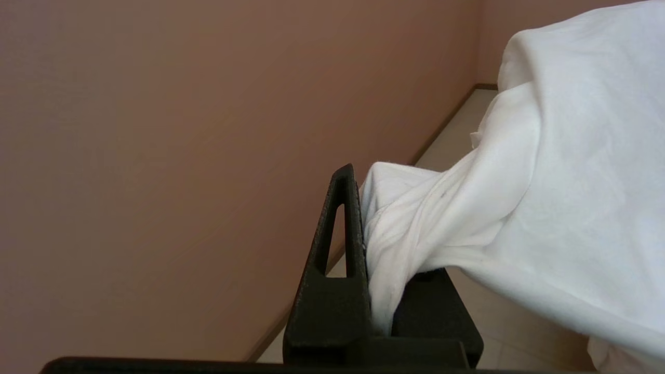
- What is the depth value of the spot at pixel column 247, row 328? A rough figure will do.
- Depth: 85cm.
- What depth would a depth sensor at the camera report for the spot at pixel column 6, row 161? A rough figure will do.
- Somewhere near 41cm.
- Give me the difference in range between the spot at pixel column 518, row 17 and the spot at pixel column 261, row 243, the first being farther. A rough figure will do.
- That's about 123cm.
